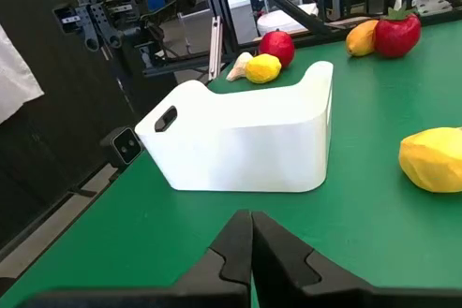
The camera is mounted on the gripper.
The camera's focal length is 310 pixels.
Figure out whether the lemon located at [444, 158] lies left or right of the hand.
Right
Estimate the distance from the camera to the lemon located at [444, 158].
22.0 centimetres
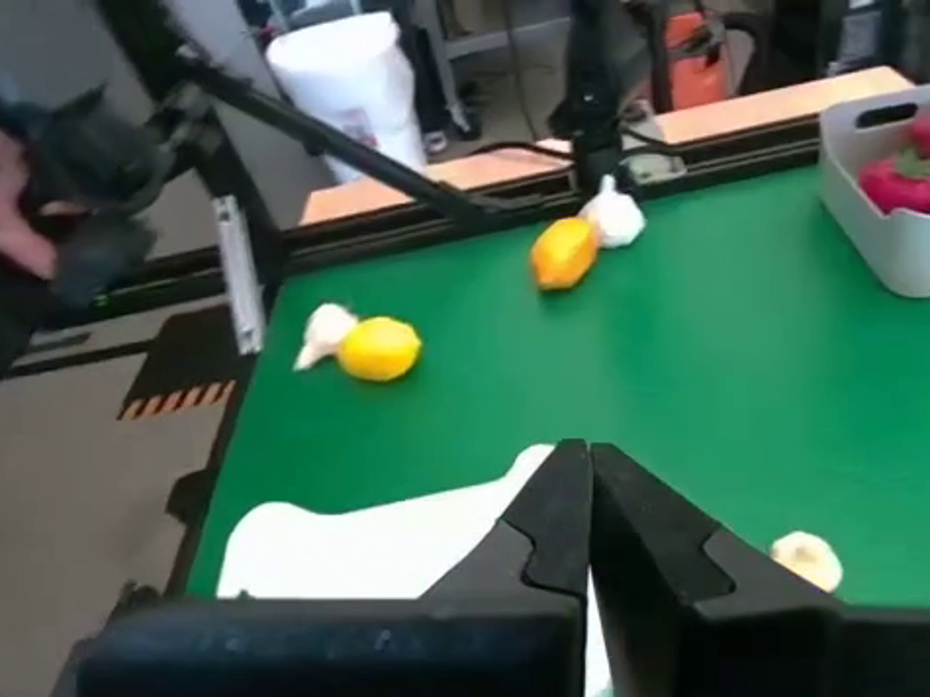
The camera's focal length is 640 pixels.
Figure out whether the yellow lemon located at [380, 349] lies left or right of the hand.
Left
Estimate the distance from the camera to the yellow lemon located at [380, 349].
51.3 centimetres
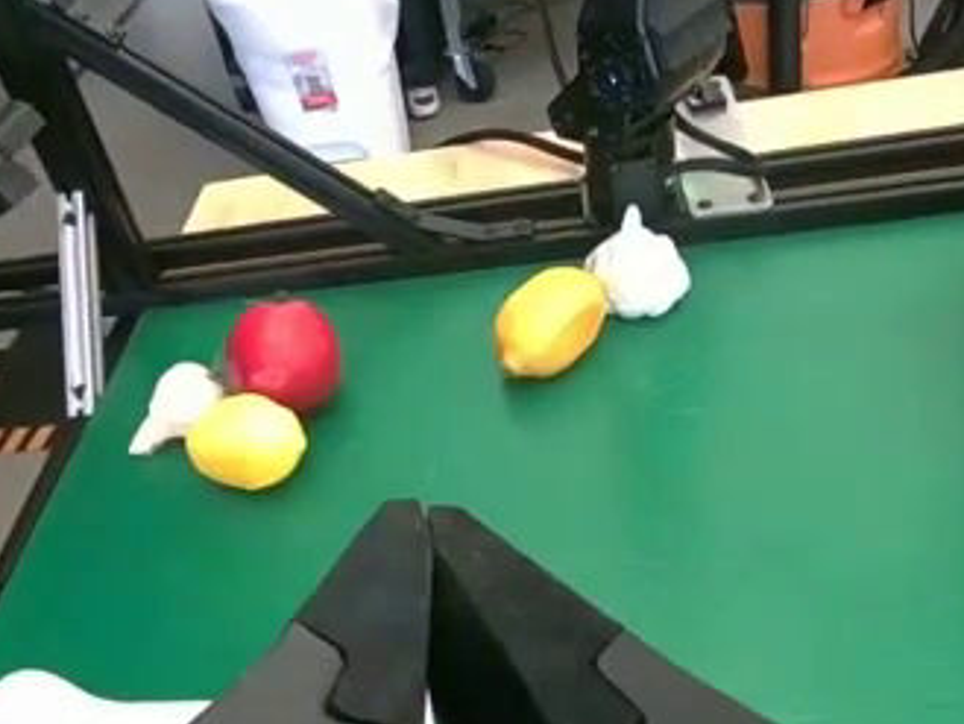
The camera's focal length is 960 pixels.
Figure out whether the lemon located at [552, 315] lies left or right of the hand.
Right
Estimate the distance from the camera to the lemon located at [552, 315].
52.5 centimetres
